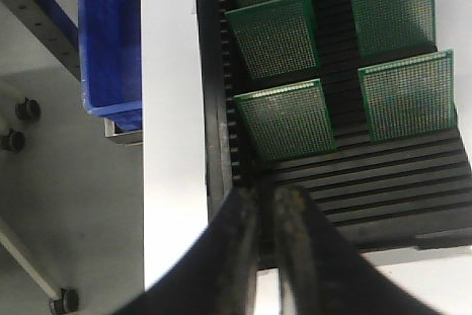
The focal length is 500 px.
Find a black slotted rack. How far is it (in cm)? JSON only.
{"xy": [384, 180], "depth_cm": 35.9}
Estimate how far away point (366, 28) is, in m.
0.39
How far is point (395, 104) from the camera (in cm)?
34.6
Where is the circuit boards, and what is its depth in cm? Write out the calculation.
Position in the image: (285, 120)
Edge pixels: (249, 130), (328, 114)
Size in pixels = sqrt((328 - 249)**2 + (130 - 114)**2) = 81 px
True size ~ 5.8 cm
Depth = focal length * true size / size in pixels = 500 * 5.8 / 81 = 35.8 cm
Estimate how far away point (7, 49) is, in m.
1.46
